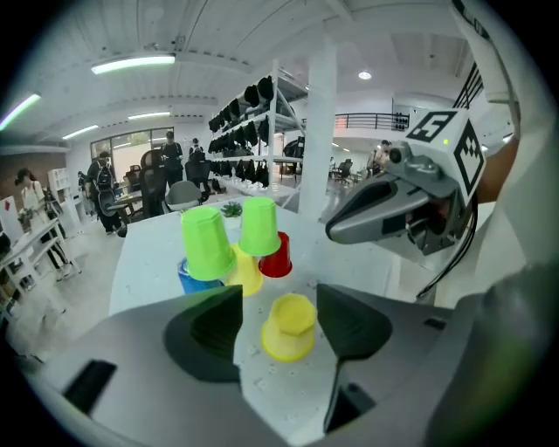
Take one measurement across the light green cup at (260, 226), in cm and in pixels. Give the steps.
Physical size ≈ 5.1 cm
Edges: (242, 226), (276, 226)
Apparent size = 276 - 242 = 34 px
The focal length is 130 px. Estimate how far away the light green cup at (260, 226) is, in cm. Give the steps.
Depth = focal length × physical size / apparent size = 130 × 5.1 / 34 = 19.5 cm
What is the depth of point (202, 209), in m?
0.15
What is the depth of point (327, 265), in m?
0.29
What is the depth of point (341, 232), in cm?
12.5
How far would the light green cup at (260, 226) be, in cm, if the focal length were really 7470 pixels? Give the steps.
Depth = focal length × physical size / apparent size = 7470 × 5.1 / 34 = 1120.5 cm
